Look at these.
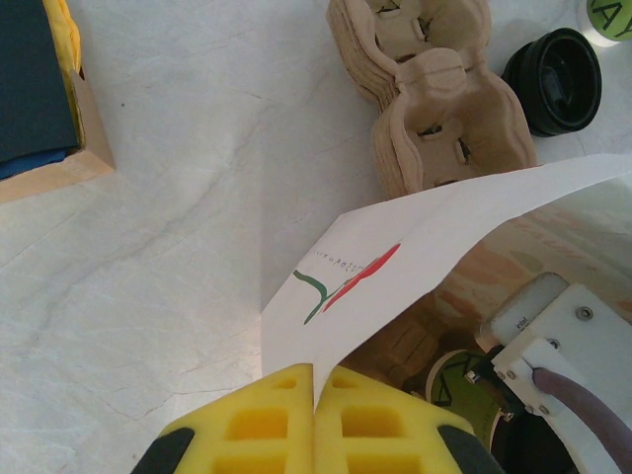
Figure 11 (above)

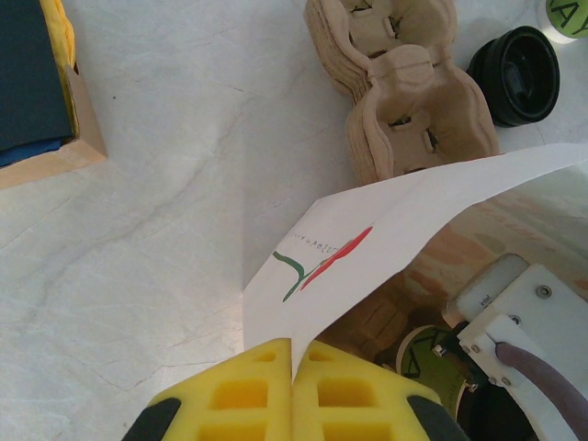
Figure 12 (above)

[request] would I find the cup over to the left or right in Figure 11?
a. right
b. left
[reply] a. right
